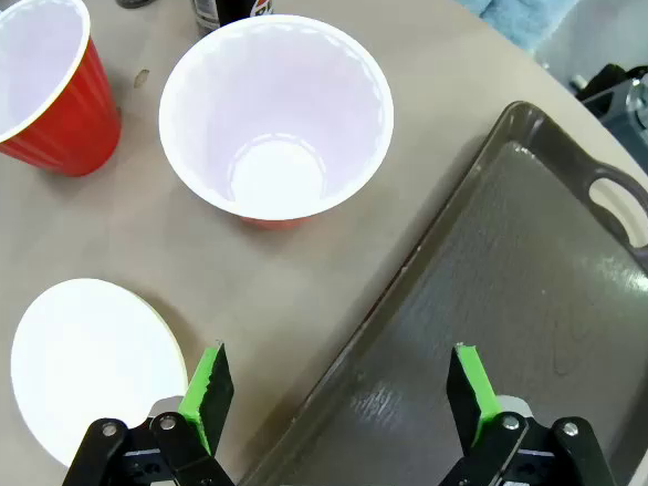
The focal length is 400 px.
### i need the depth for the cup at (275, 114)
Round it.
23 centimeters

### What depth would a depth sensor at the camera report for the bowl at (91, 369)? Round it.
18 centimeters

### Depth-wise, which is further back, point (332, 447) or point (215, 105)?
Point (332, 447)

